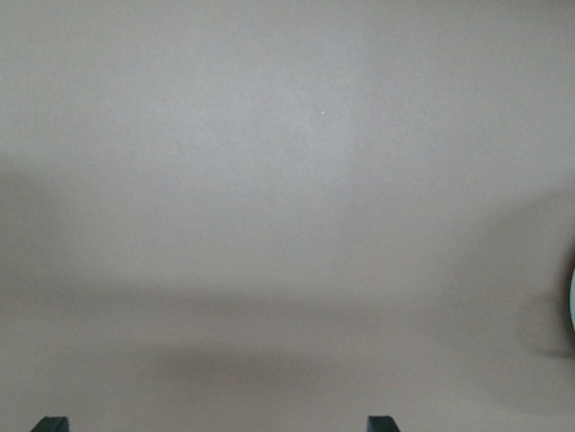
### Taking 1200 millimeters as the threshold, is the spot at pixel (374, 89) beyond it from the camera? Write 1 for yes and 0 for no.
0

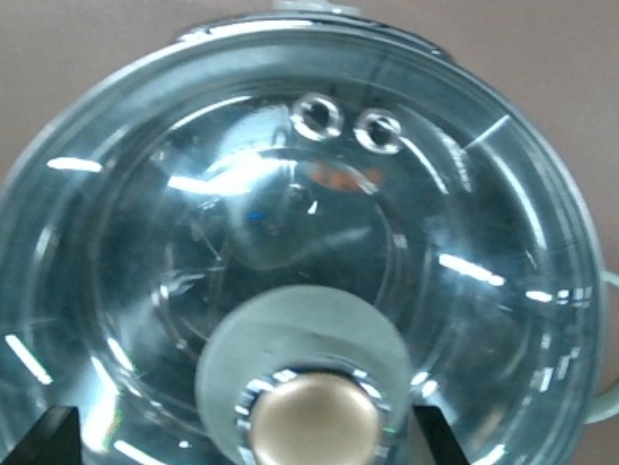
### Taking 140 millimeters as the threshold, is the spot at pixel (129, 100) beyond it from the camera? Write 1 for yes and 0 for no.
1

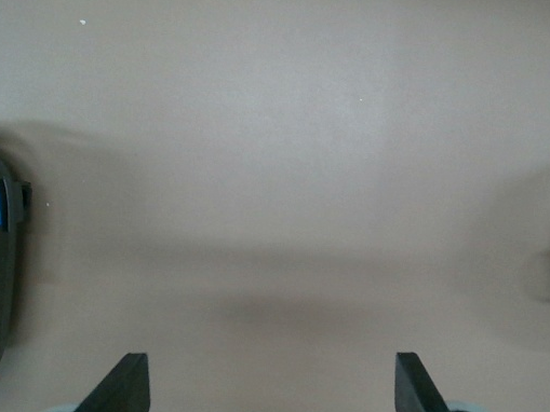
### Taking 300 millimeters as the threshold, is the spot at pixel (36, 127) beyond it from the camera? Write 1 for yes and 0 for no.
1

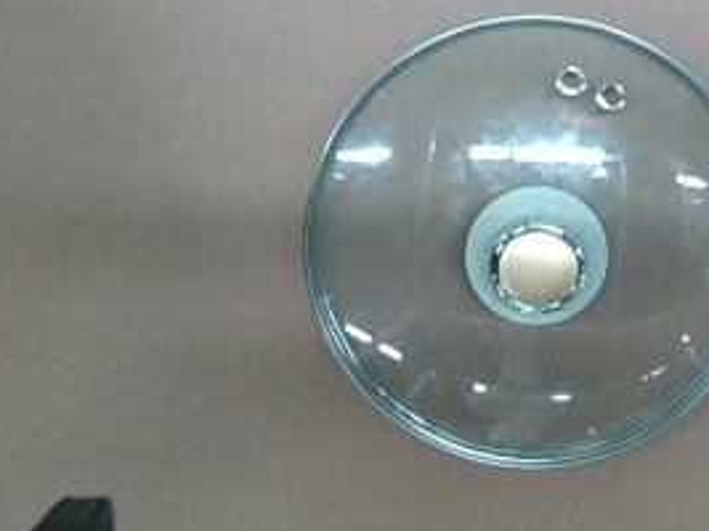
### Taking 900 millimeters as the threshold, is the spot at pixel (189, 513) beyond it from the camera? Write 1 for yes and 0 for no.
0

